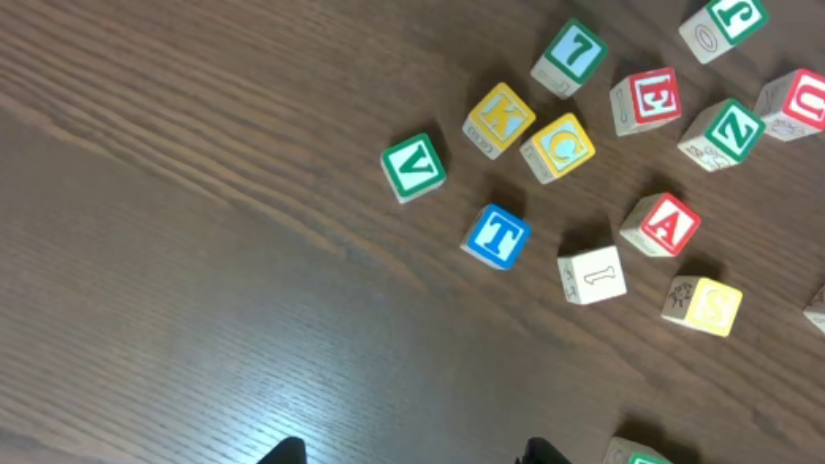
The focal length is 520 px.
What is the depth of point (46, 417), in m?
0.333
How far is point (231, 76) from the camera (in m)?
0.326
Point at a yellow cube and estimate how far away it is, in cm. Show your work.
Location: (502, 116)
Opposite edges: (479, 103), (515, 139)
Size in pixels = sqrt((515 - 479)**2 + (139 - 103)**2) = 51 px
True size ~ 3.0 cm
Distance from the camera = focal length * true size / size in pixels = 520 * 3.0 / 51 = 30.6 cm
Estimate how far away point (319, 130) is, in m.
0.330
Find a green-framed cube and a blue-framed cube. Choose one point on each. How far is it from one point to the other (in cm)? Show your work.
Green-framed cube: pixel (410, 160), depth ~ 30.3 cm
Blue-framed cube: pixel (494, 243), depth ~ 30.8 cm
Offset in the image plane ~ 6.9 cm
Depth offset = 30.8 - 30.3 = 0.5 cm
Distance = sqrt(offset in the image plane**2 + depth offset**2) = sqrt(6.9**2 + 0.5**2) = 6.9 cm
